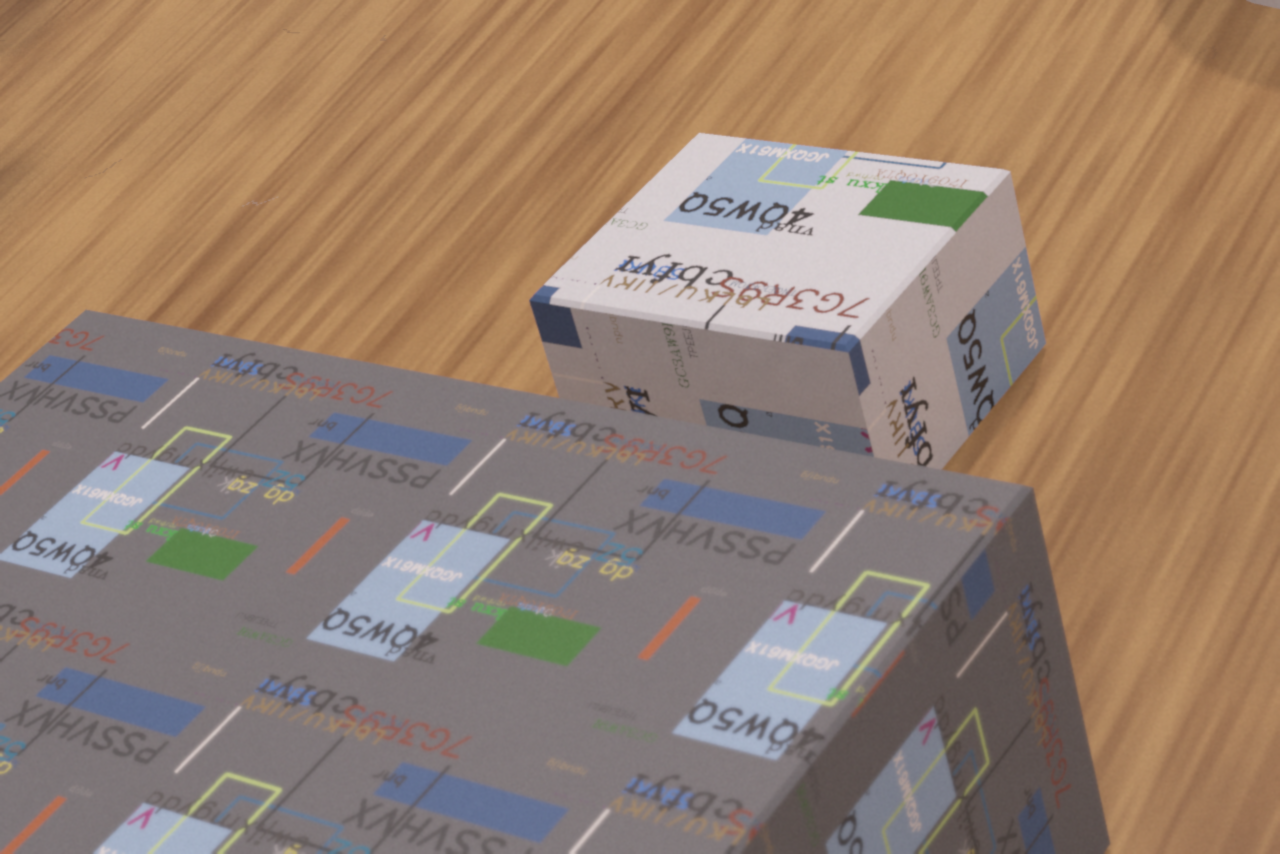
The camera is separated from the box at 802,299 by 49.6 cm.
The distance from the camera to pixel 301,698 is 39.7 cm.
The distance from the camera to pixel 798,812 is 36.4 cm.
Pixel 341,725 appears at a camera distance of 39.1 cm.
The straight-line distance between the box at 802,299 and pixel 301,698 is 13.2 cm.
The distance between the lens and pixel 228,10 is 72.5 cm.
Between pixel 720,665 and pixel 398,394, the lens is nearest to pixel 720,665.
